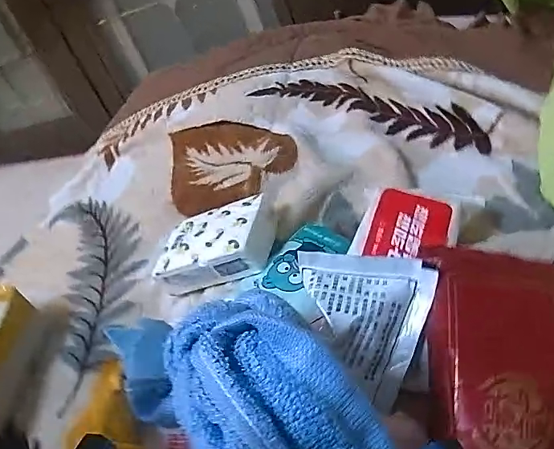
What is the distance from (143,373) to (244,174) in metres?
0.176

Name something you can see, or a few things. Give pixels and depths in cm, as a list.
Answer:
- red pouch (503,385): 18.3 cm
- blue towel (295,441): 14.2 cm

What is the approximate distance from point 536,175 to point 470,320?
155mm

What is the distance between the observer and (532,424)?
0.171 meters

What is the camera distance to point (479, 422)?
0.576ft

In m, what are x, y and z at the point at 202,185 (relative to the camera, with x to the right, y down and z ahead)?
(-0.057, -0.031, 0.379)

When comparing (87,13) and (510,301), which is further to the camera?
(87,13)

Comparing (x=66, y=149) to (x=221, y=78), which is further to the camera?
(x=66, y=149)

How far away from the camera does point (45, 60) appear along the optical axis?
4.392 ft

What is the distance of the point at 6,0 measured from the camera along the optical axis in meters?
1.193

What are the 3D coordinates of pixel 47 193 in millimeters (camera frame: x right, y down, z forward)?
(-738, -122, 1484)

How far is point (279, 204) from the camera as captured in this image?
1.072 feet

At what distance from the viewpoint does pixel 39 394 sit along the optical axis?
293 millimetres

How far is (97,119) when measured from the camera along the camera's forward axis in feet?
4.809

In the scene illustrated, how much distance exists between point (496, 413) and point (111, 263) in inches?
11.34

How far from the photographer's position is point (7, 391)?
0.286 m

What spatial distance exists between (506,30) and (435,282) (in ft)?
1.089

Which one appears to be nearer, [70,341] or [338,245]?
[338,245]
